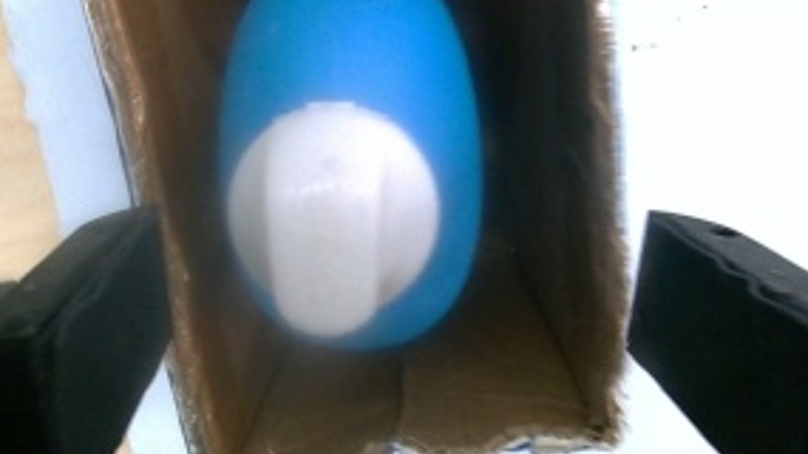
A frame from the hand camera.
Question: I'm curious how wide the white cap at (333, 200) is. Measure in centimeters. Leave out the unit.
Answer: 3.2

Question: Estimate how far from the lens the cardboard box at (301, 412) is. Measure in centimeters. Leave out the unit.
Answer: 16.6

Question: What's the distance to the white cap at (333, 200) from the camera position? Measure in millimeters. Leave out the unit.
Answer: 88

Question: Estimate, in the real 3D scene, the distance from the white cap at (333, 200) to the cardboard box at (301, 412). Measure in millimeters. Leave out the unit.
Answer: 96

